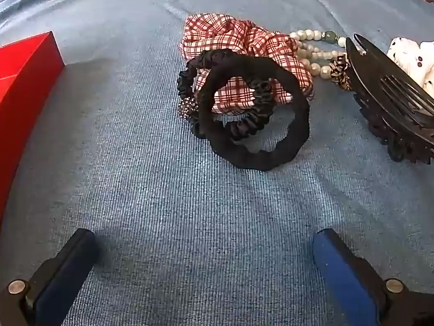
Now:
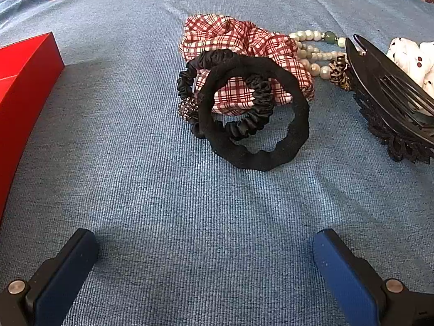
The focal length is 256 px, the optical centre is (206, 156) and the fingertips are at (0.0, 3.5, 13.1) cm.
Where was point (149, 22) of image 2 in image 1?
[149, 21]
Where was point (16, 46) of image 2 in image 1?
[16, 45]
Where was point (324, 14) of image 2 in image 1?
[324, 13]
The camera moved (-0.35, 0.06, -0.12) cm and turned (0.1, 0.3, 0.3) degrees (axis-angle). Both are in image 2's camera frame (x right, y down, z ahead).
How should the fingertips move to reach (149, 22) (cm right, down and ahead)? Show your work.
Match in image 1: (149, 21)
Lens distortion: too large to triangulate
Depth ≈ 22.0 cm
Right of the camera ≈ -5.5 cm
Down from the camera ≈ -13.0 cm
From the fingertips = (right, down, depth) - fingertips = (-5.5, -13.0, 22.0) - (0.0, 3.5, 13.1) = (-5.5, -16.5, 8.9) cm
Between the fingers? no
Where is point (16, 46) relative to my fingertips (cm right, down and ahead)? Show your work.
Match in image 1: (16, 45)
Lens distortion: too large to triangulate
Depth ≈ 16.0 cm
Right of the camera ≈ -16.3 cm
Down from the camera ≈ -9.5 cm
From the fingertips = (right, down, depth) - fingertips = (-16.3, -9.5, 16.0) - (0.0, 3.5, 13.1) = (-16.3, -13.0, 2.9) cm
Between the fingers? no
